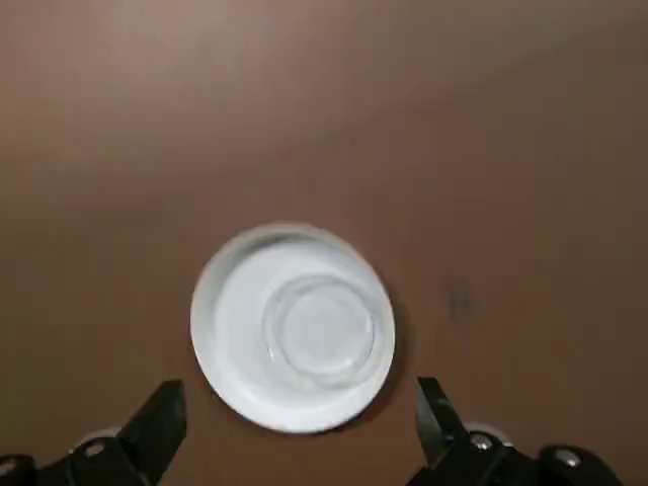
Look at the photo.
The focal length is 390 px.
(1) how far r the fingers from the white disc at (228, 334)
[A] 517 mm
[B] 1122 mm
[C] 238 mm
Solution: C
